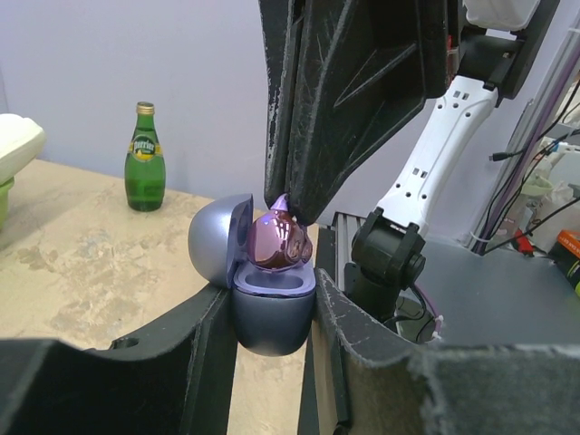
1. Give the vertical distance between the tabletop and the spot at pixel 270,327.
around 261 mm
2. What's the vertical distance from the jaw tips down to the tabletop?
around 248 mm
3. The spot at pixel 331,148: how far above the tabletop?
around 309 mm
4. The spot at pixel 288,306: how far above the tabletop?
around 268 mm
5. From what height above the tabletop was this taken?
around 342 mm
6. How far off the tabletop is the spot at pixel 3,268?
around 0 mm
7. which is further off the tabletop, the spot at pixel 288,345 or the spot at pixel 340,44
the spot at pixel 340,44
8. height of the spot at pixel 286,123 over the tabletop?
around 314 mm
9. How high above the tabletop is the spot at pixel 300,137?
around 312 mm
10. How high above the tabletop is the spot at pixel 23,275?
around 0 mm
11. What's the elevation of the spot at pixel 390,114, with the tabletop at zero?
around 317 mm
